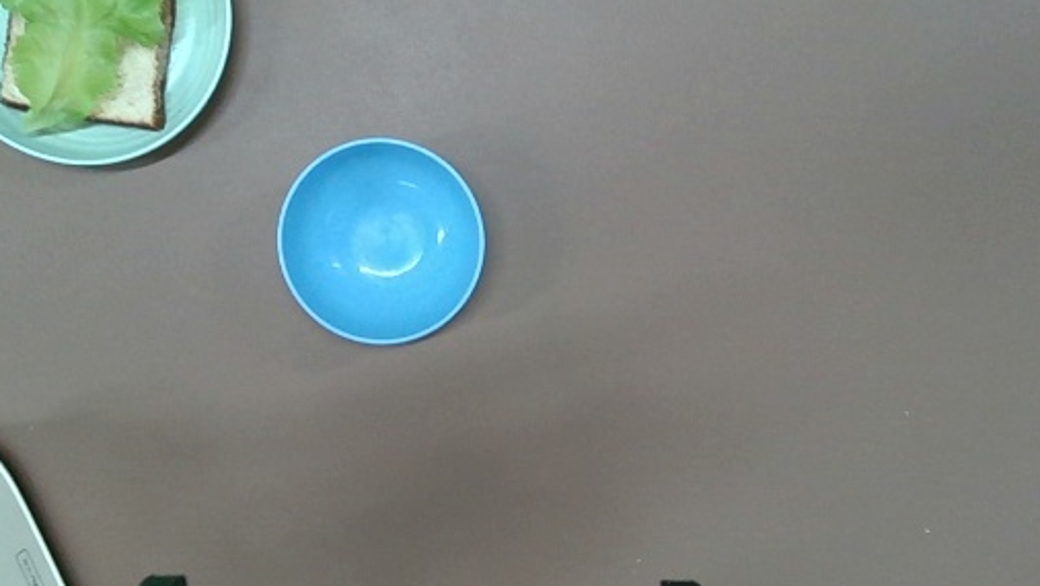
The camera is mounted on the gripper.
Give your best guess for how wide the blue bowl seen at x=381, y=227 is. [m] About 0.135 metres
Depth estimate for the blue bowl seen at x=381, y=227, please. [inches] About 22.0 inches
